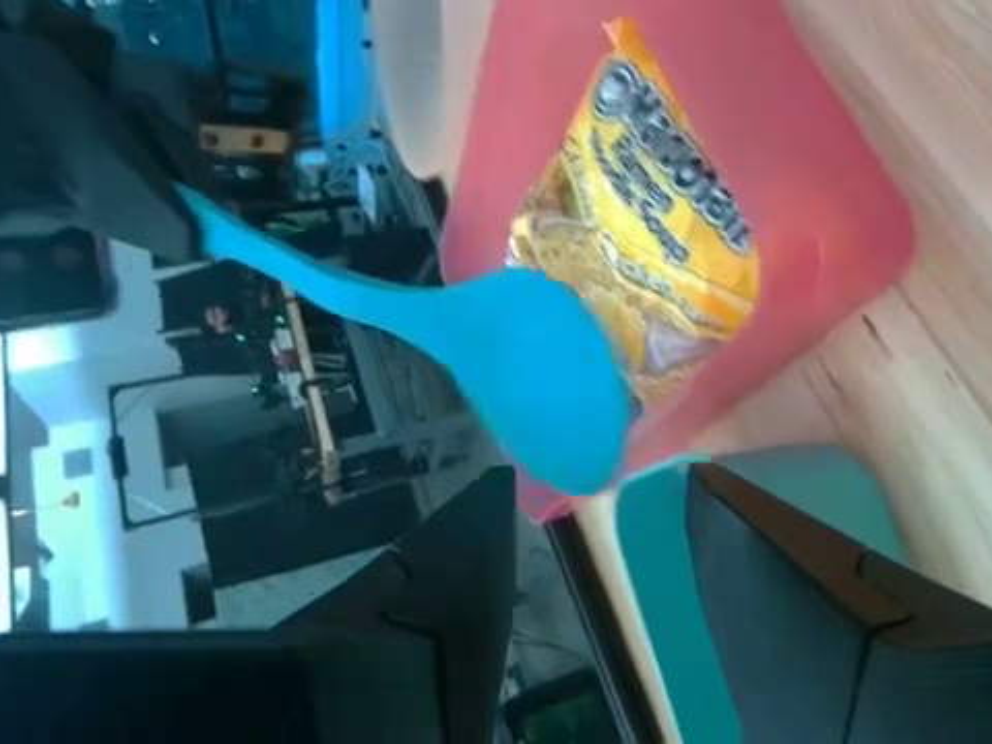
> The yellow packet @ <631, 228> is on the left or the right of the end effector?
Right
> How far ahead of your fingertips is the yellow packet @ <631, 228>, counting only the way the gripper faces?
169 millimetres
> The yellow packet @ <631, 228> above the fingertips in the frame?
Yes
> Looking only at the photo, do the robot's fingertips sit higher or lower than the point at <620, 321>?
Lower
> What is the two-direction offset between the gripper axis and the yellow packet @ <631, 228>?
Right by 21 millimetres, up by 21 millimetres
